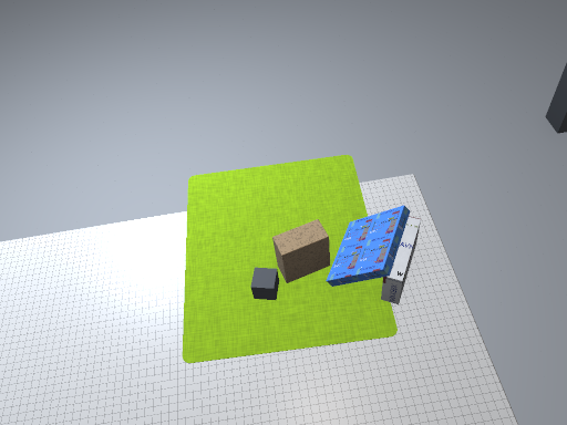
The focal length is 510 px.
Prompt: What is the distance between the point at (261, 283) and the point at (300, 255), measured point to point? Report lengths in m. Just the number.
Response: 0.083

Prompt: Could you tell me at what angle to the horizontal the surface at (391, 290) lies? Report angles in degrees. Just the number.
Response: 90

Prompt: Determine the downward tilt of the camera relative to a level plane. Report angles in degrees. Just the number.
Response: 50

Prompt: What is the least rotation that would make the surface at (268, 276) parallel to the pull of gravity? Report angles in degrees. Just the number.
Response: 89

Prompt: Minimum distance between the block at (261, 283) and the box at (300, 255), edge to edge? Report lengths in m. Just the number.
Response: 0.010

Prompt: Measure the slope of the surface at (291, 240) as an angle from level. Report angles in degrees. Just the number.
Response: 0

